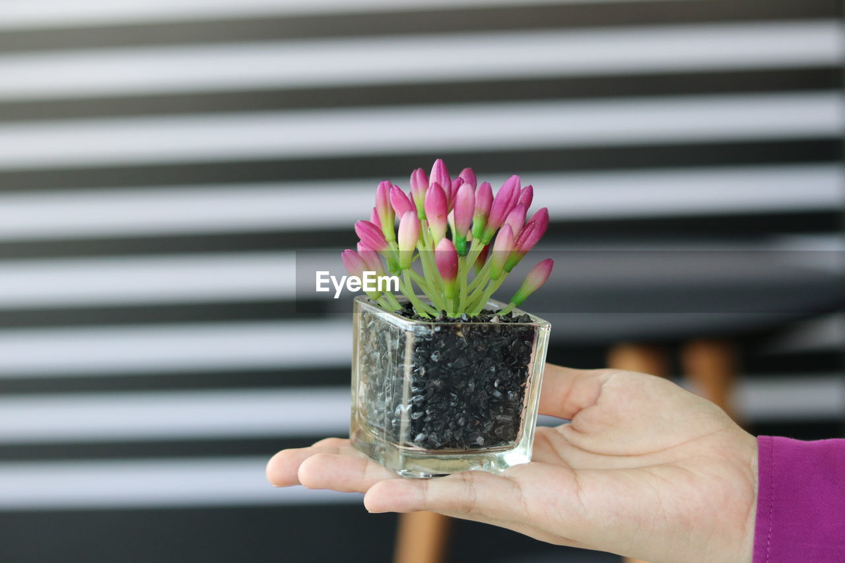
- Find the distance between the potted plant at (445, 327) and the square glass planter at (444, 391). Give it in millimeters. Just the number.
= 24
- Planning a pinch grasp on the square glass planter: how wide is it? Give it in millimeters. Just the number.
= 56
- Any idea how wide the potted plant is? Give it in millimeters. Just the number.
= 72
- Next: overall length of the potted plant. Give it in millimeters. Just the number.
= 117
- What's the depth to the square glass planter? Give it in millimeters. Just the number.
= 429
